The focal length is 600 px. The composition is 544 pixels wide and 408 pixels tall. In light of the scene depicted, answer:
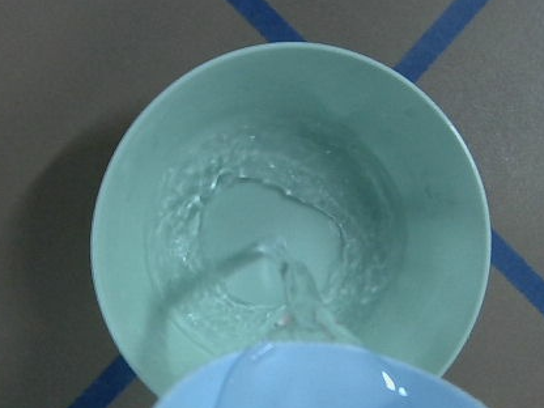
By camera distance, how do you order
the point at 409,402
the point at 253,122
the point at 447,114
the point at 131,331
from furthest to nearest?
the point at 447,114 > the point at 253,122 > the point at 131,331 > the point at 409,402

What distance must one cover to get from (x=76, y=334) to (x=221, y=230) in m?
0.064

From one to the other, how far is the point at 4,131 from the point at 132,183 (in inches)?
2.39

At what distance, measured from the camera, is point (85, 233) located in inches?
8.41

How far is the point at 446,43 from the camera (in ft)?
0.768

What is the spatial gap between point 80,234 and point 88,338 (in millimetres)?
37

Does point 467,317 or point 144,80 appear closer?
point 467,317

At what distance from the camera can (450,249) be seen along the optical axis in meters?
0.197

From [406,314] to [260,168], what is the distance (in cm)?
7.2

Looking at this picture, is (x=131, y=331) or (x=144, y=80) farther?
(x=144, y=80)

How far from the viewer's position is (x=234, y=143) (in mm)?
211

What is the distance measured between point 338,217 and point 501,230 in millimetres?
66

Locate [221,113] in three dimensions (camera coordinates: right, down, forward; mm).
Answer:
(-17, -30, 200)

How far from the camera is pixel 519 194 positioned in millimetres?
236

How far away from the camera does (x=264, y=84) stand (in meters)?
0.191

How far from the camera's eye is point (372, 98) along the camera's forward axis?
19.3cm

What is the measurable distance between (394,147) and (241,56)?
6.1 cm

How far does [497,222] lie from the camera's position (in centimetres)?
23.4

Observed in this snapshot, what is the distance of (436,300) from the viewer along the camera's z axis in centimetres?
19.8

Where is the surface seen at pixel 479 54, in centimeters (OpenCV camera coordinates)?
(7.9, -5.7, 23.6)

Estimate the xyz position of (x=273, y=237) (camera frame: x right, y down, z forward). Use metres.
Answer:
(0.001, 0.012, 0.218)

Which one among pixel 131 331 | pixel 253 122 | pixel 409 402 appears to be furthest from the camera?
pixel 253 122

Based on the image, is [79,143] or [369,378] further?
[79,143]
